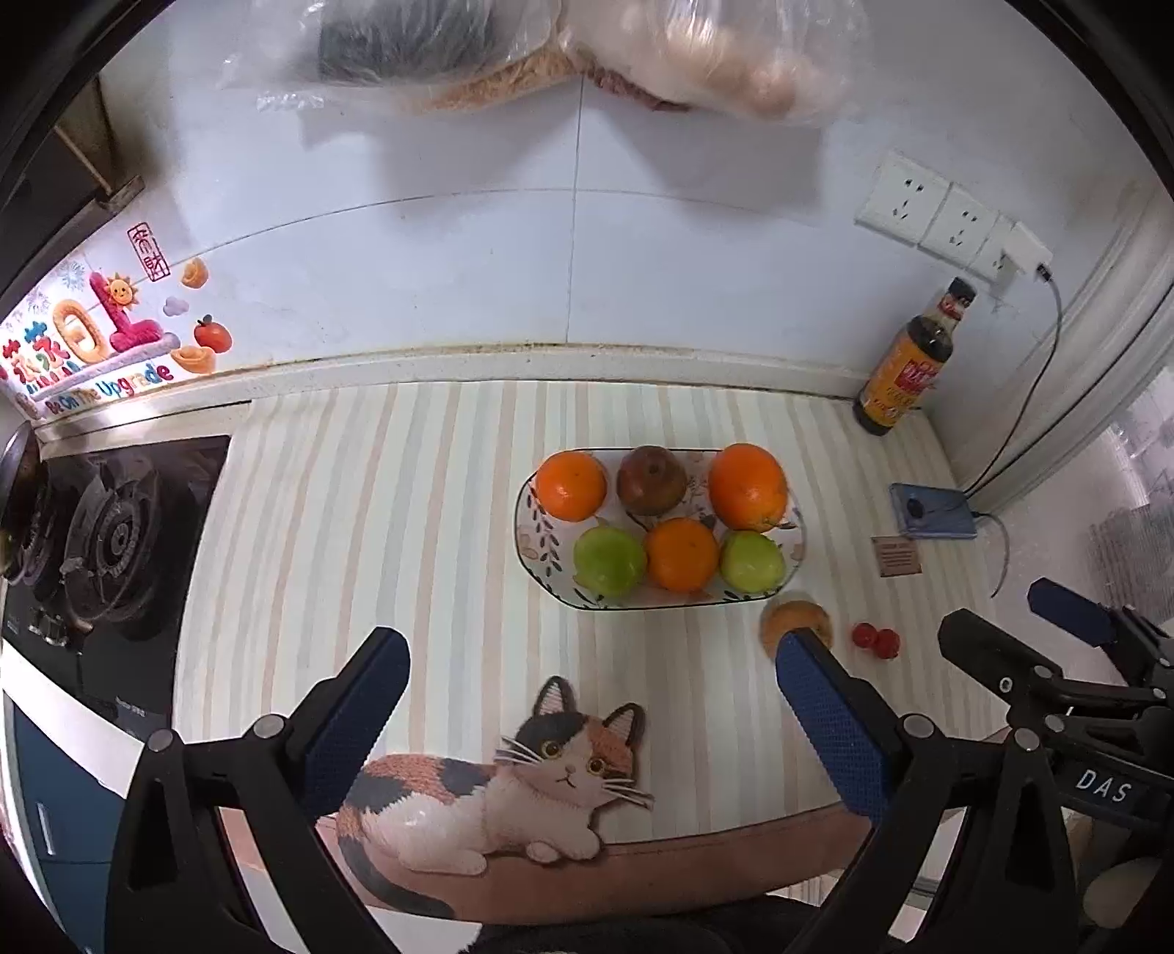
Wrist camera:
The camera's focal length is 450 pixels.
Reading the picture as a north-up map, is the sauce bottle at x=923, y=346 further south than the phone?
no
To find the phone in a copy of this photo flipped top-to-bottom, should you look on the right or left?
right
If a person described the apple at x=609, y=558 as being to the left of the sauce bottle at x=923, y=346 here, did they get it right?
yes
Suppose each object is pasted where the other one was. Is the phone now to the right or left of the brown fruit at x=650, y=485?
left
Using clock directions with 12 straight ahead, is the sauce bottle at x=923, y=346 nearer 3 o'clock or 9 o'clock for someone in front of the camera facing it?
9 o'clock
